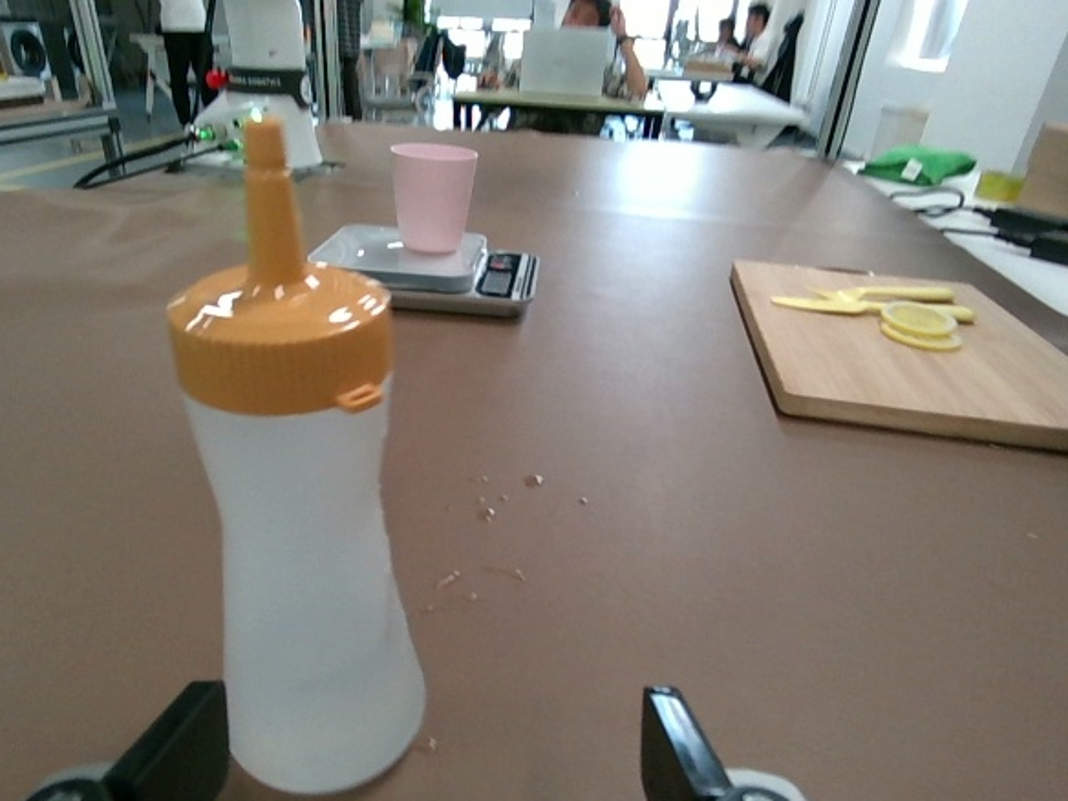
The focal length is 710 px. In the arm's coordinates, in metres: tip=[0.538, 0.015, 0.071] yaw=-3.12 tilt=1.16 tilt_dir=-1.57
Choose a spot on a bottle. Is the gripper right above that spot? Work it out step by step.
Bottle: at (282, 339)
Going straight down, the gripper lands: below the image
Offset right in the image ≈ -0.035 m
Offset up in the image ≈ 0.030 m
Image right, in the arm's axes = (cos(yaw), sin(yaw)) = (cos(-3.12), sin(-3.12)) = (-1.000, -0.022)
Image up, in the arm's axes = (-sin(yaw), cos(yaw)) = (0.022, -1.000)
Move = offset right · image right + offset up · image up = -0.035 · (-1.000, -0.022) + 0.030 · (0.022, -1.000) = (0.036, -0.029) m
New position = tip + move = (0.538, 0.015) + (0.036, -0.029) = (0.574, -0.014) m
Distance to move = √(0.036² + (-0.029)²) = 0.046 m
Lined up (within 0.02 m)? 0.046 ≥ 0.02, so no
